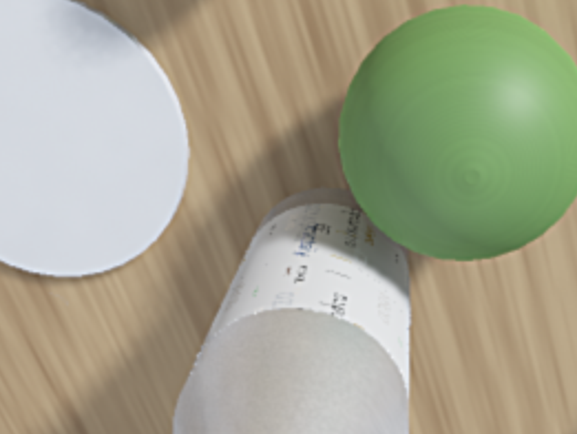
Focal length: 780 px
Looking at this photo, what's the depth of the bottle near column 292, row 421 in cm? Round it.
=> 15
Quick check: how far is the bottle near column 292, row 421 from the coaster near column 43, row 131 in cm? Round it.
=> 15
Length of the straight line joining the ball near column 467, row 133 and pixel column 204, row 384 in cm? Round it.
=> 8
